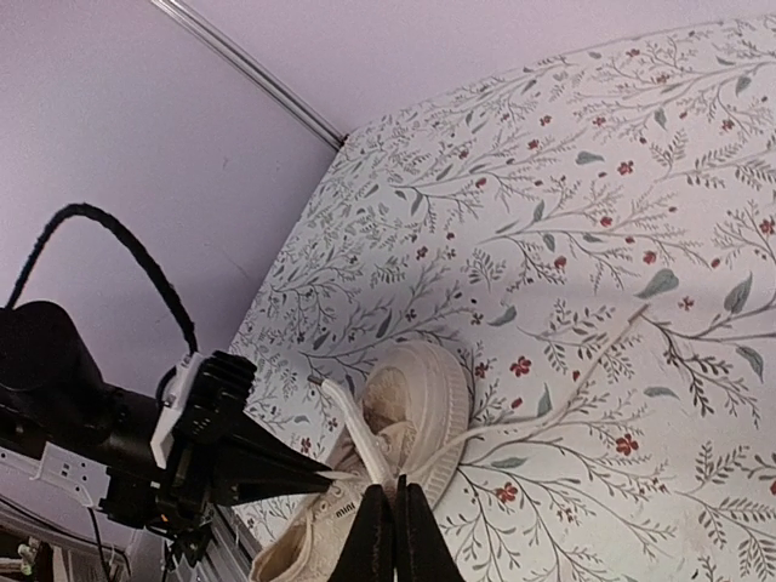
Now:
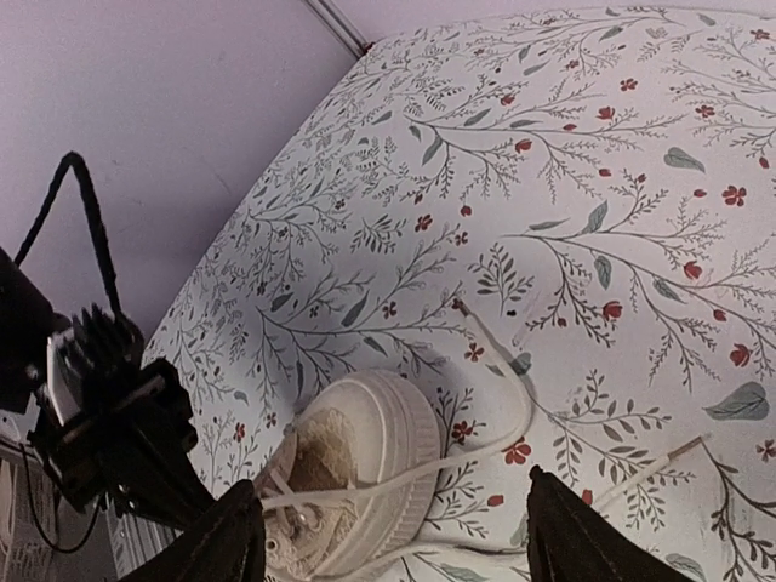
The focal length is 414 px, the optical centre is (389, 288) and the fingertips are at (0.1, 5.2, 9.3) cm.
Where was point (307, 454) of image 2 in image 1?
[371, 414]
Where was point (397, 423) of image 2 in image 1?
[433, 366]
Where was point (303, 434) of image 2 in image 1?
[366, 398]
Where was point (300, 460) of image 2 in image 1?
[368, 419]
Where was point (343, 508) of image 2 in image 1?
[405, 427]
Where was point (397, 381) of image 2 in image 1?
[428, 344]
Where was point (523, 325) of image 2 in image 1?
[505, 291]
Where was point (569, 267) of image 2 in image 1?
[527, 247]
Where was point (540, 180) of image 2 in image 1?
[496, 201]
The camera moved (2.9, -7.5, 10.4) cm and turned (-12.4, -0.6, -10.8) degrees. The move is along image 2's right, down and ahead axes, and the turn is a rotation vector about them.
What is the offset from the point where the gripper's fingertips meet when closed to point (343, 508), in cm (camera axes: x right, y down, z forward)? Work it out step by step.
In image 1: (405, 427)
Lens distortion: too large to triangulate
Depth: about 19.5 cm
Right of the camera: about -2.4 cm
Down from the camera: about 11.5 cm
Offset = (right, down, depth) - fingertips = (-2.4, 11.5, 19.5) - (0.1, 5.2, 9.3) = (-2.5, 6.3, 10.2) cm
Between the fingers? no
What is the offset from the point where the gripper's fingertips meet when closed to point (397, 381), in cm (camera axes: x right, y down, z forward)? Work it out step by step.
In image 1: (428, 344)
Lens distortion: small
Corrected for the turn = (428, 344) rotated by (12.4, 0.6, 10.8) degrees = (429, 261)
Disparity in y = 261 - 381 = -120 px
Pixels from centre = 261 - 288 = -27 px
Depth = (focal length * move down - pixels from centre * move ahead) / disparity = (414 * (-7.5) - (-27) * 10.4) / (-120) = (-3105 - (-280.8)) / (-120) = -2824.2 / (-120) = 23.5 cm
Right of the camera = (x - centre x) * depth / focal length = (397 - 389) * 23.5 / 414 = 0.5 cm
Down from the camera = (y - centre y) * depth / focal length = (381 - 288) * 23.5 / 414 = 5.3 cm
Offset = (right, down, depth) - fingertips = (0.5, 5.3, 23.5) - (0.1, 5.2, 9.3) = (0.4, 0.1, 14.2) cm
Between the fingers? no
